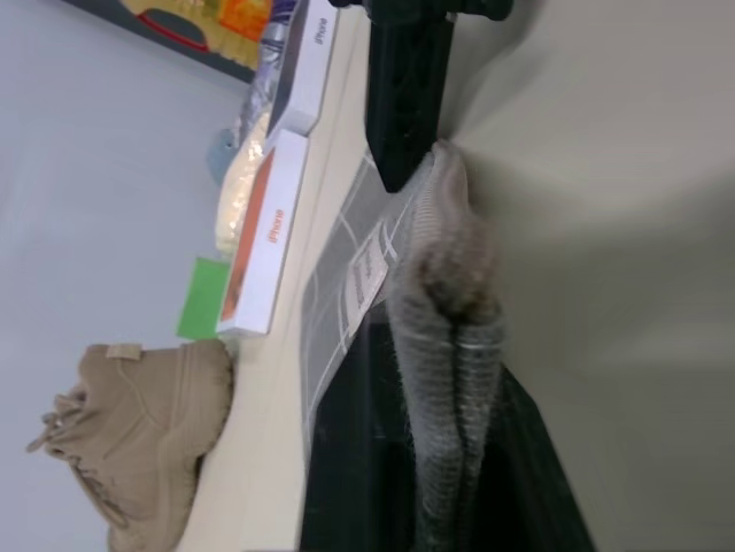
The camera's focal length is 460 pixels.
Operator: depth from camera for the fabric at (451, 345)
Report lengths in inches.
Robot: I'd say 2.3 inches.
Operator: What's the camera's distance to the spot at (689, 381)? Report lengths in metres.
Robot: The spot at (689, 381) sits about 0.074 metres away.
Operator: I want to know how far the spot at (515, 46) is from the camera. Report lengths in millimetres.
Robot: Around 144 millimetres.
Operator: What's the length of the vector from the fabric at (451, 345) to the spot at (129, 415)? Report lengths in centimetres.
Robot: Best guess: 39.1 centimetres.
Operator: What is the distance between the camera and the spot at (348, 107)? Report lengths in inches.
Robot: I'd estimate 12.3 inches.
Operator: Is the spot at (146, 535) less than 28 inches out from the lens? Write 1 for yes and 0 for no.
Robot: 1
